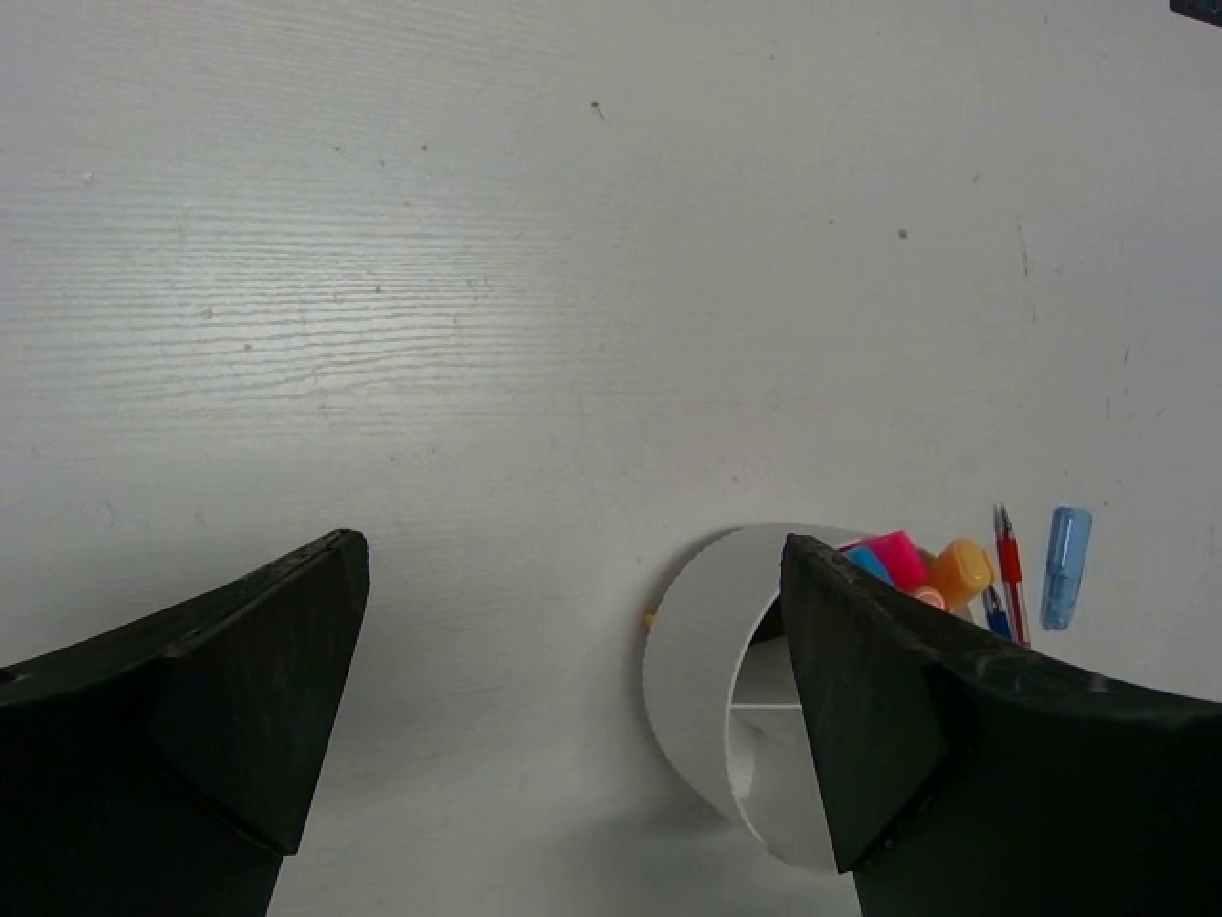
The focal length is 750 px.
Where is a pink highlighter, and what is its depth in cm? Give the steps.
Pixel: (892, 549)
Edge pixels: (879, 535), (921, 583)
Size in the image = sqrt((921 - 879)**2 + (583 - 535)**2) = 64 px
Actual size ~ 2.5 cm
Distance from the camera = focal length * actual size / size in the image = 750 * 2.5 / 64 = 29.3 cm
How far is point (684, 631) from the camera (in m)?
0.339
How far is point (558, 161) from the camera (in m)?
0.356
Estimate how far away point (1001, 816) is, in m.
0.067
